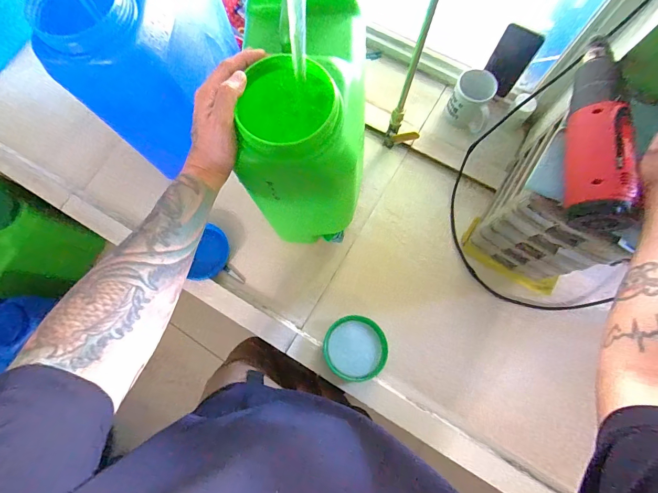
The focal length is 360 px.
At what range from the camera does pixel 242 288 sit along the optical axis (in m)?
0.771

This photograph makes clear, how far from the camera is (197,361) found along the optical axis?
1.391 m

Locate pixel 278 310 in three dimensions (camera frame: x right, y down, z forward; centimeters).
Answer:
(-10.9, 13.7, 76.4)

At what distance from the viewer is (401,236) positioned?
2.597 feet

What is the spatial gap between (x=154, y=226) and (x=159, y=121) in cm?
30.6

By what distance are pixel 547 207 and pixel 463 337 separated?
0.344m

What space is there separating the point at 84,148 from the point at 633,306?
3.584 ft

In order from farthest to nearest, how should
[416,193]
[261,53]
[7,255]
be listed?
[7,255] > [416,193] > [261,53]

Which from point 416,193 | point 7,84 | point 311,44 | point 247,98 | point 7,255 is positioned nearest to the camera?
point 311,44

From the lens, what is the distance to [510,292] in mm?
721

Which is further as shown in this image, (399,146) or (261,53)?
(399,146)

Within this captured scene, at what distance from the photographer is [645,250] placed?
0.358 meters

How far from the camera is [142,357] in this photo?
0.331 meters

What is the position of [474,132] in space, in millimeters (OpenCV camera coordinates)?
(331, -261, 811)

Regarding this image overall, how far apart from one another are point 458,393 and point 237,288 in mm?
504

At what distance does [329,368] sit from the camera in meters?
0.699

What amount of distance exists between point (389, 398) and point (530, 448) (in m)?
0.267

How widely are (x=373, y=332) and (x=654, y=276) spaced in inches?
18.36

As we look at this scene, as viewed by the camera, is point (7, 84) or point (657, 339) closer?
point (657, 339)

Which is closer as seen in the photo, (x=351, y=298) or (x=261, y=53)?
(x=261, y=53)

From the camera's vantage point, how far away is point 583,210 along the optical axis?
0.428 metres

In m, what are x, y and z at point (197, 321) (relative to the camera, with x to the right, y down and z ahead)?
(-0.515, 0.293, 1.394)

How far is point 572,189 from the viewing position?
442mm
